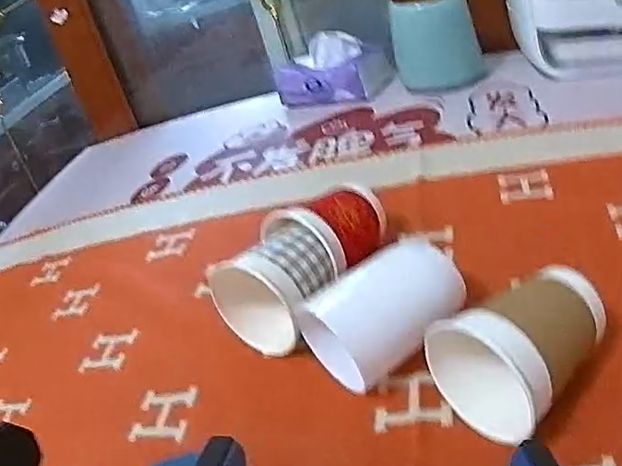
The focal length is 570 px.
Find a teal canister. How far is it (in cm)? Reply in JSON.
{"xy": [436, 48], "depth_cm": 64.1}
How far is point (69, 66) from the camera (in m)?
0.813
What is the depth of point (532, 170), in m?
0.489
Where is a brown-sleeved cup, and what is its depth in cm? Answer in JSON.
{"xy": [518, 369], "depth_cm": 25.1}
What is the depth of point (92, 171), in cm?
80.2
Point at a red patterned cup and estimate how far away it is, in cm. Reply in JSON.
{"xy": [349, 219], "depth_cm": 40.0}
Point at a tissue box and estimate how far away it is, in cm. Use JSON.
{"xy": [359, 77], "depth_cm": 69.7}
